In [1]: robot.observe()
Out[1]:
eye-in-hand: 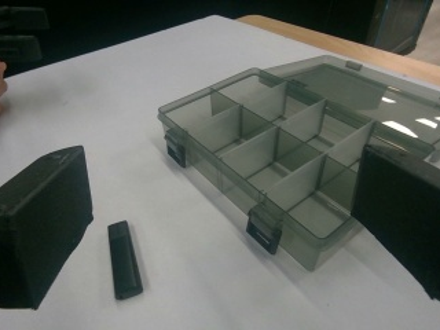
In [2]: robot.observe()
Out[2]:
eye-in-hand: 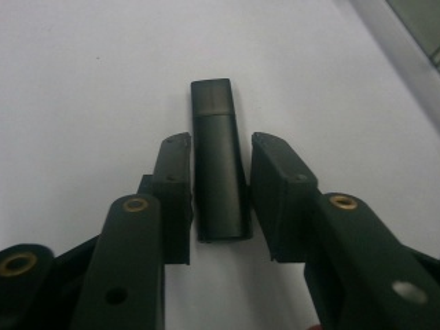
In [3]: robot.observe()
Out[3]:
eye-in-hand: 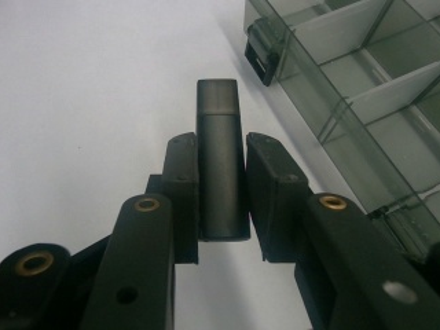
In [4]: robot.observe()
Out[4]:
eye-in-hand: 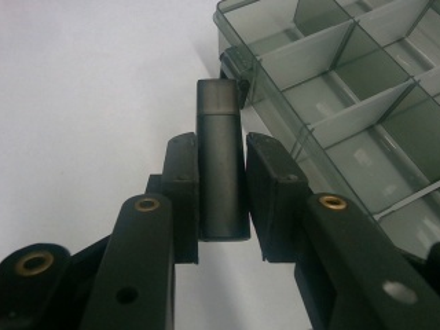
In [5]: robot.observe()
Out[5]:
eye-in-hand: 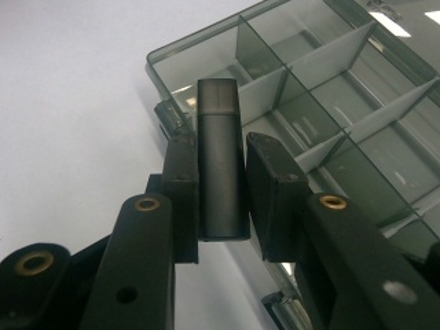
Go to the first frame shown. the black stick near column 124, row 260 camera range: 20.5 cm
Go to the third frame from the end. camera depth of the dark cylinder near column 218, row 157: 10.8 cm
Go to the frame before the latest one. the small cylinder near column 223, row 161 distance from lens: 10.7 cm
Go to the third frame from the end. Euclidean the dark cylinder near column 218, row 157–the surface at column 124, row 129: 9.1 cm
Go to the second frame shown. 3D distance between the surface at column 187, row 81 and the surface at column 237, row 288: 8.2 cm
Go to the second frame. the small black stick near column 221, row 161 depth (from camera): 9.7 cm
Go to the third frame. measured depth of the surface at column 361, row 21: 17.1 cm
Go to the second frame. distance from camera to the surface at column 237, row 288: 10.1 cm
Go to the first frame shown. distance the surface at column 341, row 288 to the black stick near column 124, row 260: 14.5 cm
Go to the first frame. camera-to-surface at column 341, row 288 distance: 19.6 cm
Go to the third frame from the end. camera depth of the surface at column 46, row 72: 19.3 cm
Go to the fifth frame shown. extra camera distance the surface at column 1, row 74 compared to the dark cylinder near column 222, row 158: 10.7 cm
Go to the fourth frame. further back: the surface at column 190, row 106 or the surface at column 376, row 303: the surface at column 190, row 106
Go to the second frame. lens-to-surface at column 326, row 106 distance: 12.1 cm
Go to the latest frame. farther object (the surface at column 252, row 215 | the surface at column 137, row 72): the surface at column 137, row 72
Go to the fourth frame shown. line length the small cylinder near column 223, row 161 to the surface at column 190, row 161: 2.0 cm
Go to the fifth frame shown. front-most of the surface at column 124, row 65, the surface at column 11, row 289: the surface at column 11, row 289
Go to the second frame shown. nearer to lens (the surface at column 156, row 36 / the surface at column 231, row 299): the surface at column 231, row 299
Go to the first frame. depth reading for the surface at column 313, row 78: 37.8 cm
